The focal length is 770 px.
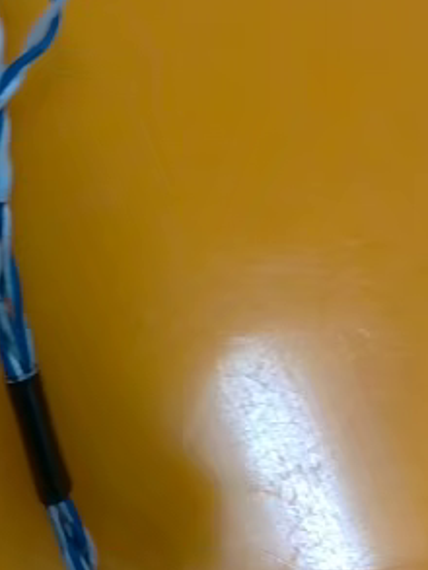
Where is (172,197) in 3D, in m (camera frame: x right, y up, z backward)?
(-0.006, 0.012, -0.107)

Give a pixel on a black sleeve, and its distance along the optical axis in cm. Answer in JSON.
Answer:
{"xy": [35, 440], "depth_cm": 10.5}

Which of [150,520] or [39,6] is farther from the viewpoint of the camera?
[150,520]

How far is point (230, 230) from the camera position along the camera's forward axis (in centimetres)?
11.1

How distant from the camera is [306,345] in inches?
4.65

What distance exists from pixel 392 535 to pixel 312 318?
0.141ft

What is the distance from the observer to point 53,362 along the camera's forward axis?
0.108 m

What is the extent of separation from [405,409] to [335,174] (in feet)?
0.132

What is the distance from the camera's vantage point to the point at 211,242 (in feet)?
0.362

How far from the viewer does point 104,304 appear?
0.354 ft

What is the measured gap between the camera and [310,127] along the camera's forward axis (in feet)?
0.363

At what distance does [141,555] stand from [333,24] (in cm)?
8.3

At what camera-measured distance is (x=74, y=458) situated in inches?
4.40

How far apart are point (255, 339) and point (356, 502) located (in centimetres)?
3.5

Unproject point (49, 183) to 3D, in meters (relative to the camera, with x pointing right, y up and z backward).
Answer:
(-0.022, 0.013, -0.102)

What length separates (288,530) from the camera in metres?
0.125
